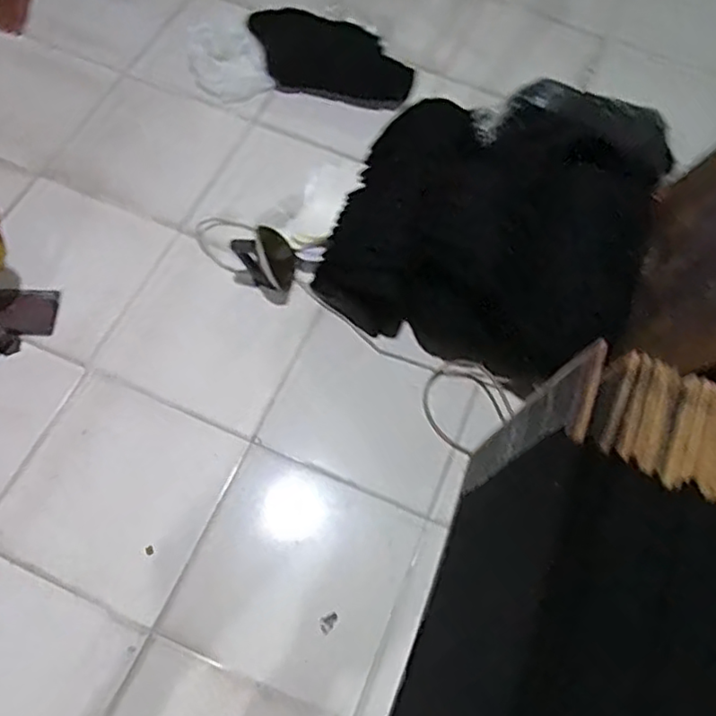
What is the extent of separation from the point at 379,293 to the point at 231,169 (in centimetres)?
56.6

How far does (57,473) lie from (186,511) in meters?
0.290

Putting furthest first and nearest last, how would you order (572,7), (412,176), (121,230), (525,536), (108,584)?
(572,7) → (121,230) → (412,176) → (108,584) → (525,536)

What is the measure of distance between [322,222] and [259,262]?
0.260 metres

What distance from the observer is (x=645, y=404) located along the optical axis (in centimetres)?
80.3

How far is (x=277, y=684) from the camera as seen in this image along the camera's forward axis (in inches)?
46.13

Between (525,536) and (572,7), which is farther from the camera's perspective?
(572,7)

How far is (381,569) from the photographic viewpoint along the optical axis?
127.7 cm

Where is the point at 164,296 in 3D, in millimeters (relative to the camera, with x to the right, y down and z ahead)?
(-457, -145, 1500)

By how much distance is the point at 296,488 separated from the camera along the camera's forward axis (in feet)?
4.404

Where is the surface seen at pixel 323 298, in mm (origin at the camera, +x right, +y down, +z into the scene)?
(-80, -138, 1466)

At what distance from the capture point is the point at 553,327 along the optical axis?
1.445 meters

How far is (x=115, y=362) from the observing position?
1438 mm

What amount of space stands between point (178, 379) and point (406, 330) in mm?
535

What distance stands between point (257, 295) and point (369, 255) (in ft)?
0.936

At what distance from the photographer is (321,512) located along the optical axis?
1.326 meters

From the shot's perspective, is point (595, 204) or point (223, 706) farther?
point (595, 204)

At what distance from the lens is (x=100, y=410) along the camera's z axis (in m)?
1.399

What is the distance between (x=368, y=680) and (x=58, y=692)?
563 millimetres

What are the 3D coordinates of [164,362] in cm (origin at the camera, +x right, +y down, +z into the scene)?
(-44.0, 1.1, 144.4)

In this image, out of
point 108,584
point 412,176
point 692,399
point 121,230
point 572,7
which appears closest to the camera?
point 692,399

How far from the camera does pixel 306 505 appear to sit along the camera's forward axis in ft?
4.371

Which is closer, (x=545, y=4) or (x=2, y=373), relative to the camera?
(x=2, y=373)
